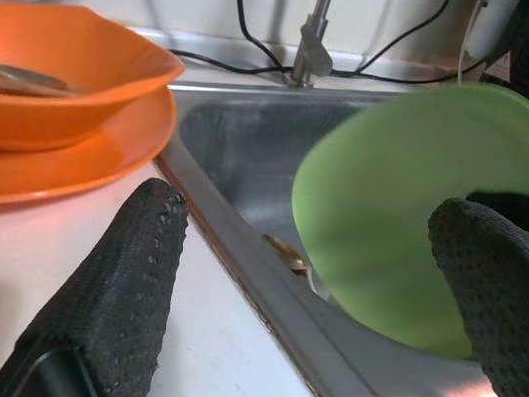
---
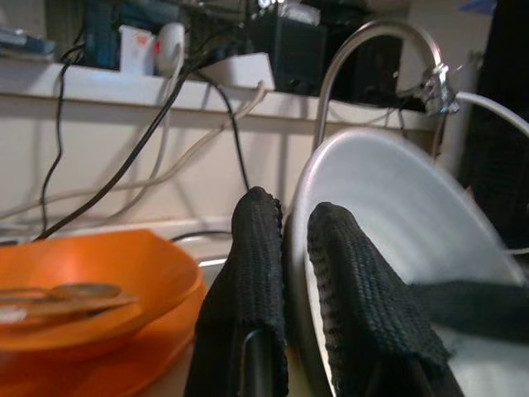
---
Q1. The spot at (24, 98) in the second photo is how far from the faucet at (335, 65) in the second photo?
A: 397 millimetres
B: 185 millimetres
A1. A

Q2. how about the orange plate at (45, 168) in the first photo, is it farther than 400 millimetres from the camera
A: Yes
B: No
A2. B

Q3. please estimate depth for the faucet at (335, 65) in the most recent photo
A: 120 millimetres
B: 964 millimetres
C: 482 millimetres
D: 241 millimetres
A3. C

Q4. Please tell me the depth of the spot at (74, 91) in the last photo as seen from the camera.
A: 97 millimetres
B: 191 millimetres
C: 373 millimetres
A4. C

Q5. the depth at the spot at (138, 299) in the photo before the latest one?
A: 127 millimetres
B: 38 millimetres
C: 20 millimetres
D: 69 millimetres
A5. D

